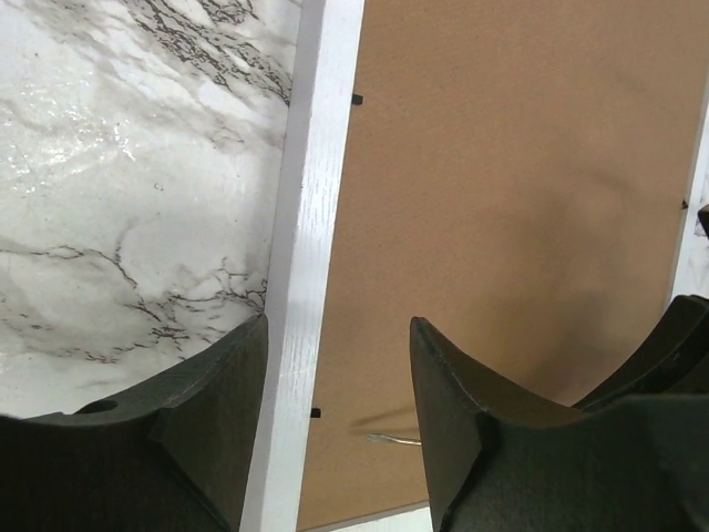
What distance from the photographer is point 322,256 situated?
0.19m

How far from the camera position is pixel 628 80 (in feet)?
0.94

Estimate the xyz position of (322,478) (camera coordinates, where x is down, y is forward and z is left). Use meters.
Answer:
(0.098, 0.204, 0.017)

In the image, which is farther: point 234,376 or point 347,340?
point 347,340

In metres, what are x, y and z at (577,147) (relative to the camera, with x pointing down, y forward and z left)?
(-0.077, 0.270, -0.138)

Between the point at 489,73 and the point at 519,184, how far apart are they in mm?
63

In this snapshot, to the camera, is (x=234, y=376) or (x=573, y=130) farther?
(x=573, y=130)

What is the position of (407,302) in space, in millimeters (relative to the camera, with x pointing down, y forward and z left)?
(15, 217, -24)

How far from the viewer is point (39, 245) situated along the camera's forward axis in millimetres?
155

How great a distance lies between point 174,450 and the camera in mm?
73

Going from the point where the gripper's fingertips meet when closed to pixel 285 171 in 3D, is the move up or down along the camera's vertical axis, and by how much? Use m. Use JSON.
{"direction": "up", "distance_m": 0.063}

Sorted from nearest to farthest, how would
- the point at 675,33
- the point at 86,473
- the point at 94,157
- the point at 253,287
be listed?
1. the point at 86,473
2. the point at 94,157
3. the point at 253,287
4. the point at 675,33

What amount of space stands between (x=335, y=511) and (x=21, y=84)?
21.8 centimetres

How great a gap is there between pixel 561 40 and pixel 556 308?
16.2 cm

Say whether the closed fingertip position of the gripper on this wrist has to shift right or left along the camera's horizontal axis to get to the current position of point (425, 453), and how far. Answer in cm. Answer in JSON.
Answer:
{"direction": "right", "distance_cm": 2.5}

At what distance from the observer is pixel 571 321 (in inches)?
11.39

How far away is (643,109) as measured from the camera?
299 millimetres

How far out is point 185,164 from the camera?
0.579 feet

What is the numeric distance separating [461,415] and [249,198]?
0.473 ft

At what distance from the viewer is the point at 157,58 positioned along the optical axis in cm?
16.7

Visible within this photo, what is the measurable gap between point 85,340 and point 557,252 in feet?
0.85

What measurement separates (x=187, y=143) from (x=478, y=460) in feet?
0.53

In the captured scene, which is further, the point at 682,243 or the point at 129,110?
the point at 682,243

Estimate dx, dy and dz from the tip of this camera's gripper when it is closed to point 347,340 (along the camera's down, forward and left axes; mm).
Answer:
(13, 52, -2)

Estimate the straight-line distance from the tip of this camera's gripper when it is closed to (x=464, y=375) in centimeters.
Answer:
6.4

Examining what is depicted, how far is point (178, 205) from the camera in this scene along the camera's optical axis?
0.581 feet

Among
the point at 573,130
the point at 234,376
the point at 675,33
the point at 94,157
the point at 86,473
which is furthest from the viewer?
the point at 675,33
